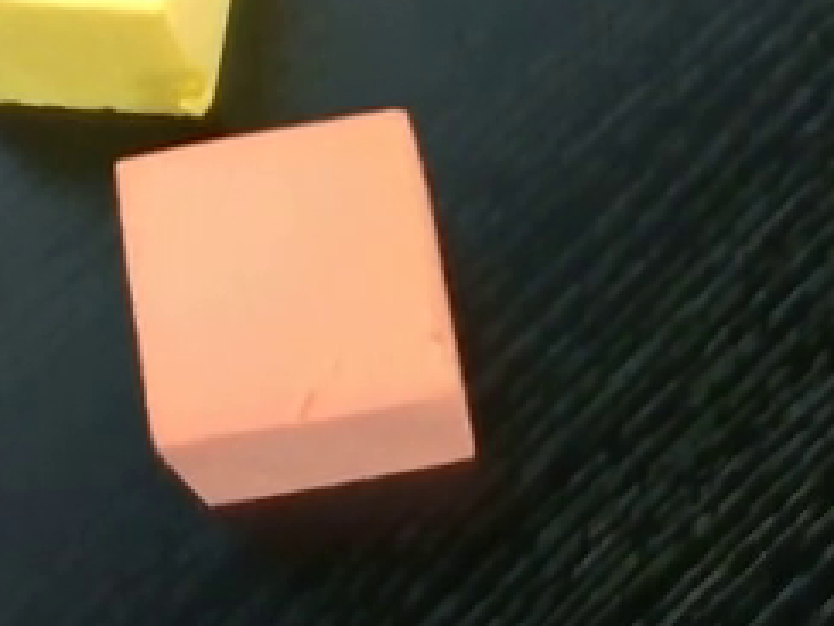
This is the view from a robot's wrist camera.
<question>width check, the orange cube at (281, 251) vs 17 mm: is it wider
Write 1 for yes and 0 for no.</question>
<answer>1</answer>
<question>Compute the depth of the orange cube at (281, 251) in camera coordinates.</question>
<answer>23.5 cm</answer>
